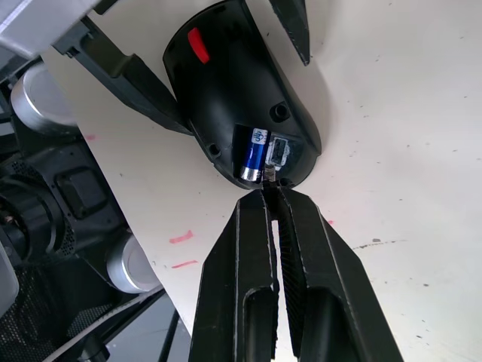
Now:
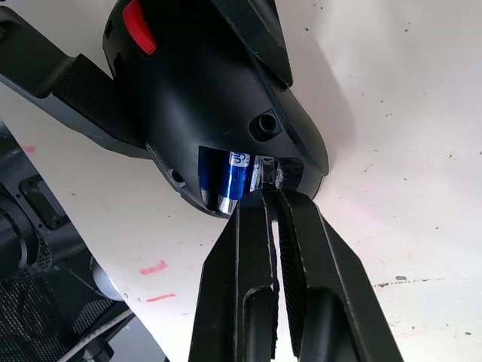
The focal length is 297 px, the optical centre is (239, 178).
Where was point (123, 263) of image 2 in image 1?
[155, 234]
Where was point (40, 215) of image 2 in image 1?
[69, 205]
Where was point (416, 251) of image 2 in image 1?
[386, 218]
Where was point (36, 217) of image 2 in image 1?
[66, 207]
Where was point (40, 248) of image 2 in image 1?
[66, 235]
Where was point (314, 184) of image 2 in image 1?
[311, 160]
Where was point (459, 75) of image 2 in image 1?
[411, 90]
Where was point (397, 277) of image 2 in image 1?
[373, 240]
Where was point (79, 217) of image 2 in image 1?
[123, 194]
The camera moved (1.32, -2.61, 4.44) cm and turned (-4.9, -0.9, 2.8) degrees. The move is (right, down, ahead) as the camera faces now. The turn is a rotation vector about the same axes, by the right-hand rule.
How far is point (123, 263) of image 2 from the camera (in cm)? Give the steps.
Match in image 1: (155, 234)
Lens distortion: small
Without the rotation = (155, 234) rotated by (4.9, 0.9, -2.8) degrees = (163, 212)
Parallax in y = 212 - 263 = -51 px
Pixels from centre = 212 - 178 = 34 px
Depth = (focal length * move down - pixels from centre * move ahead) / parallax = (297 * (-2.61) - 34 * 4.44) / (-51) = (-775.17 - 150.96) / (-51) = -926.13 / (-51) = 18.2 cm
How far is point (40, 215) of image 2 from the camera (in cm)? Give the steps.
Match in image 1: (69, 205)
Lens distortion: small
Without the rotation = (69, 205) rotated by (4.9, 0.9, -2.8) degrees = (77, 187)
Parallax in x = 77 - 40 = 37 px
Pixels from centre = 77 - 239 = -162 px
Depth = (focal length * move right - pixels from centre * move ahead) / parallax = (297 * 1.32 - (-162) * 4.44) / 37 = (392.04 - (-719.28)) / 37 = 1111.32 / 37 = 30.0 cm
